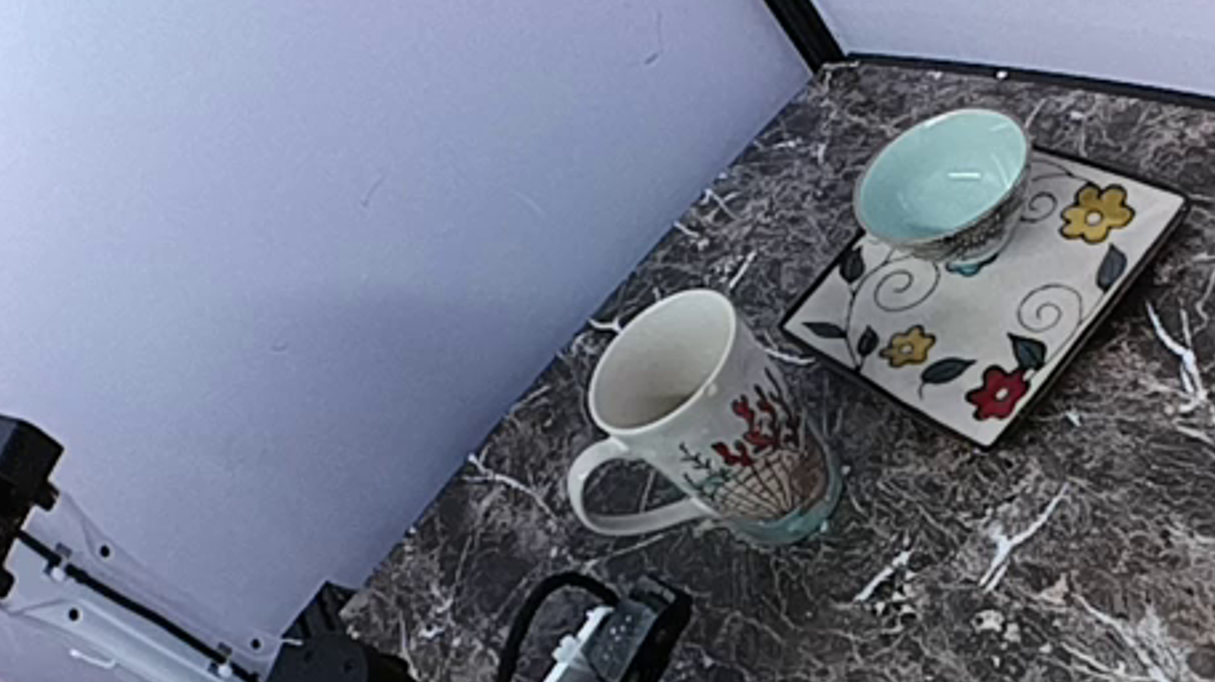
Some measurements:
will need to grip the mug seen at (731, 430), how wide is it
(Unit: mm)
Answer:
115 mm
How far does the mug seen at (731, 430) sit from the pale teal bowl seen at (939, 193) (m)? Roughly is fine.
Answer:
That's roughly 0.24 m.
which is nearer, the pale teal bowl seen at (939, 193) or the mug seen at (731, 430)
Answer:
Going with the mug.
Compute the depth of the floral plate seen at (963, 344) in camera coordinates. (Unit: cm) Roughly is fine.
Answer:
54 cm.
